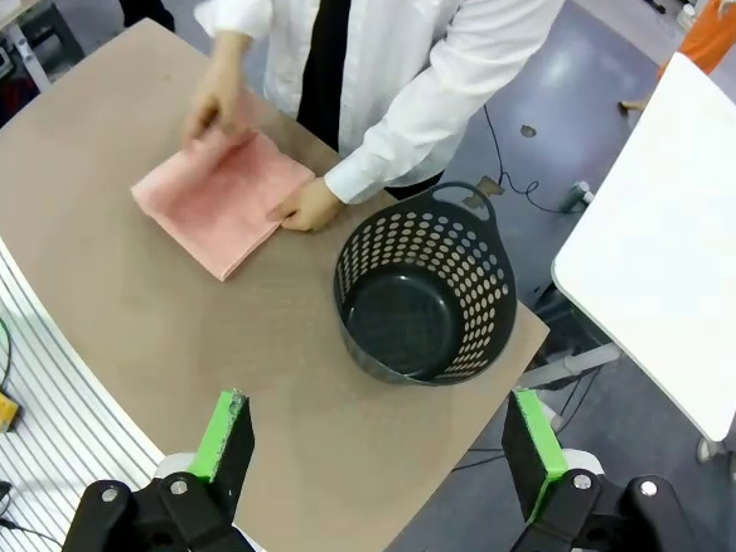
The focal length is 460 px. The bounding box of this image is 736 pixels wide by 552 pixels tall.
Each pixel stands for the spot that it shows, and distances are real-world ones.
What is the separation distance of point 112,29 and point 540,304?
2.642 metres

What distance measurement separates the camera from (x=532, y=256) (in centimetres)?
185.9

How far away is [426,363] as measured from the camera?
2.388 feet

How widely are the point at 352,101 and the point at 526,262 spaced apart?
133.1cm

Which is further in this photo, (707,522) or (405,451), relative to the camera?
(707,522)

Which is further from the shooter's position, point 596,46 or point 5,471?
point 596,46

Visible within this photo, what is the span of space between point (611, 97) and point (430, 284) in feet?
7.719

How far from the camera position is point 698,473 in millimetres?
1568

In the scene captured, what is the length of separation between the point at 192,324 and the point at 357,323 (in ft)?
0.896

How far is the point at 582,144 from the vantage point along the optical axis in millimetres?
2147

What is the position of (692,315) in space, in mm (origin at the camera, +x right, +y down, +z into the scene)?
(746, 88, 859)

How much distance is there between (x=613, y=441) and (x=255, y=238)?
1643mm

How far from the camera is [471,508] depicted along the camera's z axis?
58.87 inches

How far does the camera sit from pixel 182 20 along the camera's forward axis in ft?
6.933

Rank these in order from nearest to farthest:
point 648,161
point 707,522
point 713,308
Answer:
point 713,308, point 648,161, point 707,522

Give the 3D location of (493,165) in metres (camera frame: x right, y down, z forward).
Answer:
(0.573, -0.504, 1.994)

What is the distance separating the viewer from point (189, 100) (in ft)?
2.833

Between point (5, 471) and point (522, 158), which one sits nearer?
point (5, 471)

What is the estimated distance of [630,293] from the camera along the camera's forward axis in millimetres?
855

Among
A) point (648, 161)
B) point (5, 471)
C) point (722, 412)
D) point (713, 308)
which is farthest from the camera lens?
point (648, 161)

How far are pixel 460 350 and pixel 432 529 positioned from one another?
109.8 cm

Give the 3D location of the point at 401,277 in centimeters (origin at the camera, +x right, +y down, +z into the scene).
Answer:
(5.6, 0.3, 76.2)

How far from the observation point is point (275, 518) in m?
0.621
